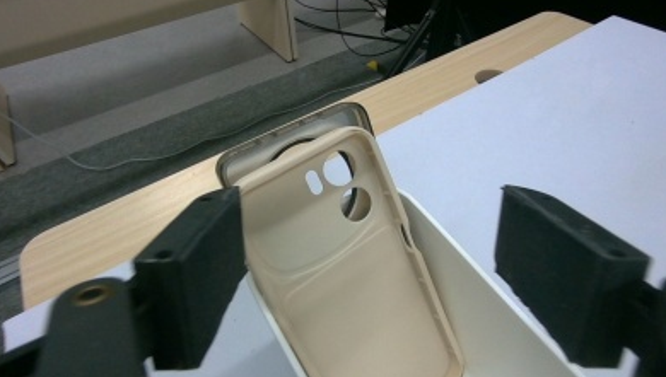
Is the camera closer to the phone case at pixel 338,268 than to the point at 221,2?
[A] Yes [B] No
A
